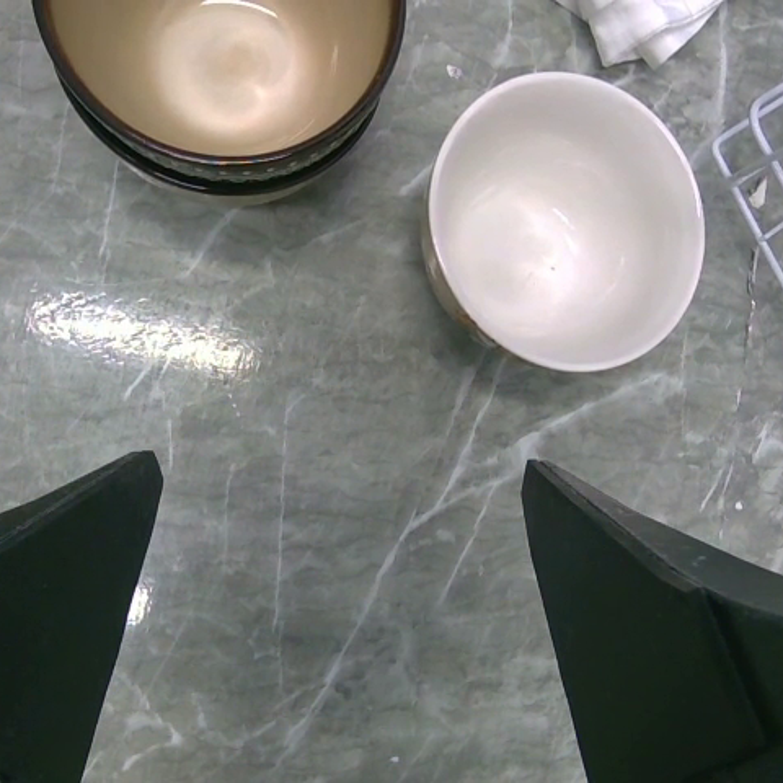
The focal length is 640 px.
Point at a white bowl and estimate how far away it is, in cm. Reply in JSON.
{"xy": [563, 221], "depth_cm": 28.8}
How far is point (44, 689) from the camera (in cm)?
9.9
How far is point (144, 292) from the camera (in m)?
0.263
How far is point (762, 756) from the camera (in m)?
0.064
